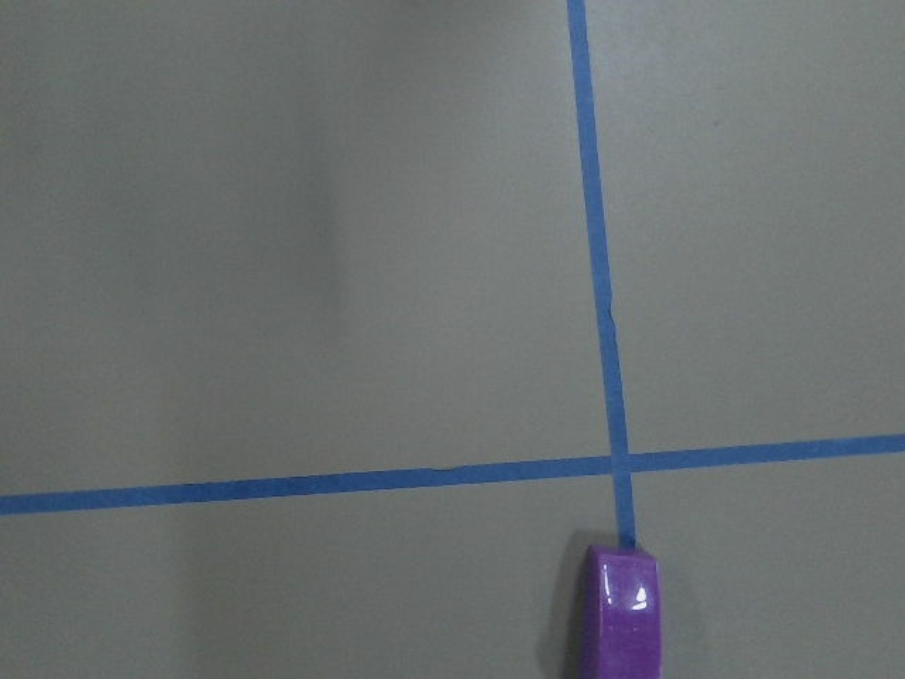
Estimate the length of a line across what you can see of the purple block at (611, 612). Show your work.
True span ≈ 3.7 cm
Edges: (584, 612), (659, 612)
Apparent span = 659 - 584 = 75 px
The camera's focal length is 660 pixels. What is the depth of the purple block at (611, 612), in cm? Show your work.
Distance from the camera = focal length * true span / apparent span = 660 * 3.7 / 75 = 32.6 cm
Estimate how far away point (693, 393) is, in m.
0.365
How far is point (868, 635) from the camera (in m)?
0.359
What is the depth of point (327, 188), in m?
0.365
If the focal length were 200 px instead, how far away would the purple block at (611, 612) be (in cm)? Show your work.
Distance from the camera = focal length * true span / apparent span = 200 * 3.7 / 75 = 9.9 cm
